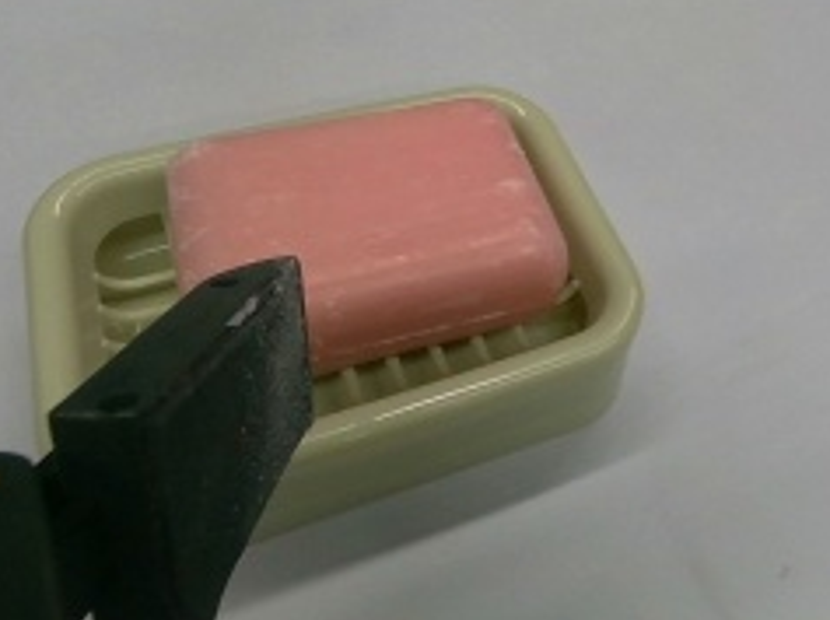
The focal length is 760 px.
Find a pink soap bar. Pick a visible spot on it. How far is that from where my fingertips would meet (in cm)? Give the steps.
Where the fingertips would meet: pixel (593, 310), depth ≈ 11.4 cm
Pink soap bar: pixel (390, 197), depth ≈ 15.7 cm
Forward = object depth - fingertip depth = 15.7 - 11.4 = 4.3 cm
Right of the fingertips ≈ -3.8 cm
Down from the fingertips ≈ -2.0 cm
Straight-line distance = sqrt(forward^2 + right^2 + down^2) = sqrt(4.3^2 + (-3.8)^2 + (-2.0)^2) = 6.1 cm
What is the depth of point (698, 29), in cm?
27.3
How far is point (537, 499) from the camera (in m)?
0.172
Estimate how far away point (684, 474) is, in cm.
17.9
